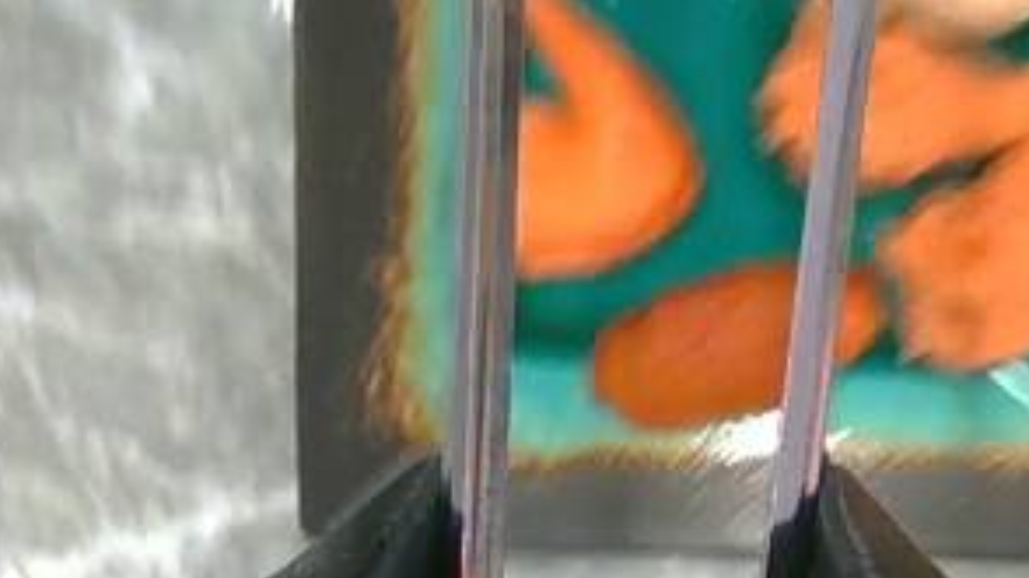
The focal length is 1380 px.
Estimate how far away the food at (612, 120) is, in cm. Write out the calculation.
Real span ≈ 3.5 cm
Endpoints: (523, 120), (684, 120)
Span in the image = 684 - 523 = 161 px
Depth = focal length · real span / span in the image = 1380 · 3.5 / 161 = 30.0 cm
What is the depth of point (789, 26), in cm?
30.8
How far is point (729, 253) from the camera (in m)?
0.315
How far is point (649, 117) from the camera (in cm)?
29.7
